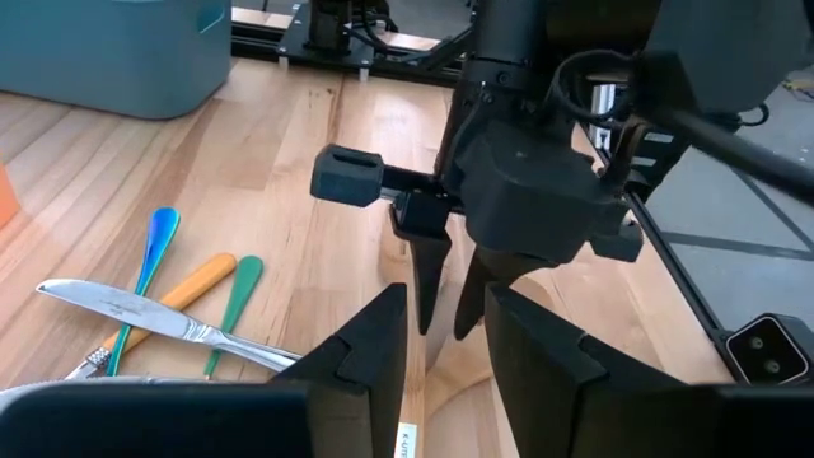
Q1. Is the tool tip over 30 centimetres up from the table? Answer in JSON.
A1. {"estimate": false}

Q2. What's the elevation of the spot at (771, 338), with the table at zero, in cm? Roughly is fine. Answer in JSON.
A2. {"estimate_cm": 4}

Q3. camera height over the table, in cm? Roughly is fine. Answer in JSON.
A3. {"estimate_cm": 25}

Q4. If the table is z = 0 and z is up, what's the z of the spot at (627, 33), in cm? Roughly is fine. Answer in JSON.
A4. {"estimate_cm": 21}

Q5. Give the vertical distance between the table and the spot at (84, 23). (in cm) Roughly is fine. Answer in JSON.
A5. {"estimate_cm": 10}

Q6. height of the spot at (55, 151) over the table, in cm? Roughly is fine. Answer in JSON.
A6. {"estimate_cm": 0}

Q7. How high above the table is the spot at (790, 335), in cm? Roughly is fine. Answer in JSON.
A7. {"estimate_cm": 5}

